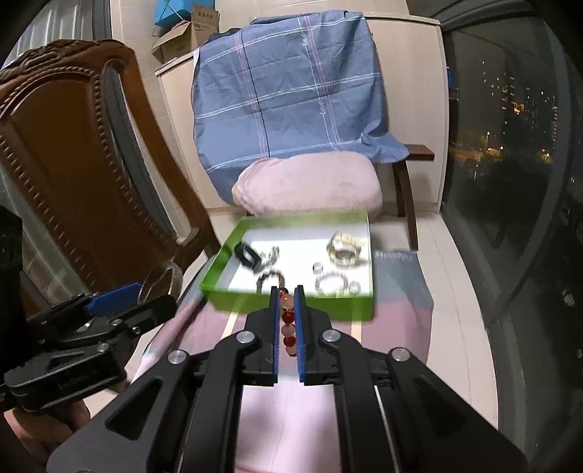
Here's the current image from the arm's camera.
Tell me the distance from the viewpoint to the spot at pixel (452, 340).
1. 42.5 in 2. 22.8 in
2
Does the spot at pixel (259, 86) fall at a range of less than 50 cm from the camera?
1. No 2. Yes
1
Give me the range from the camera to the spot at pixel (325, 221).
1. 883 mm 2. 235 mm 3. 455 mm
3
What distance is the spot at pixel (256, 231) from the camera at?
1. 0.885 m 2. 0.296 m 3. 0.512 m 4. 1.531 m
3
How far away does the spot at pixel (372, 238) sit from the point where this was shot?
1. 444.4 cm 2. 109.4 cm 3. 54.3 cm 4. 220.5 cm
2
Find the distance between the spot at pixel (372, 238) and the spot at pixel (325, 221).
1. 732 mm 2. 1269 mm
1
